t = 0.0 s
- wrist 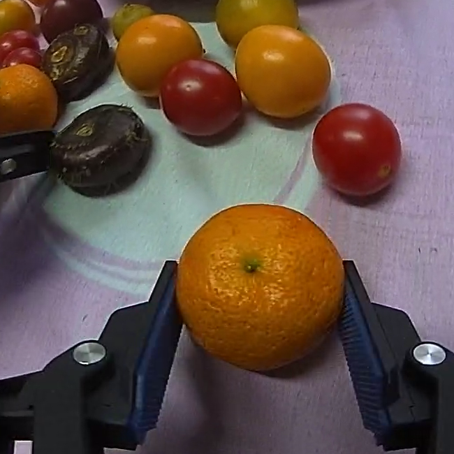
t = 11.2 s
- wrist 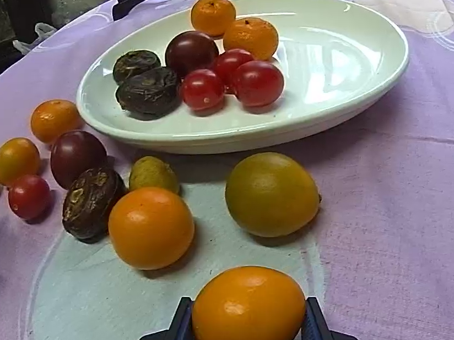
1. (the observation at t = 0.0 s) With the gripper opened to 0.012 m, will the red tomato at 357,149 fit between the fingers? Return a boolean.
false
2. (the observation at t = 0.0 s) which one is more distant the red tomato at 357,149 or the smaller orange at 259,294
red tomato
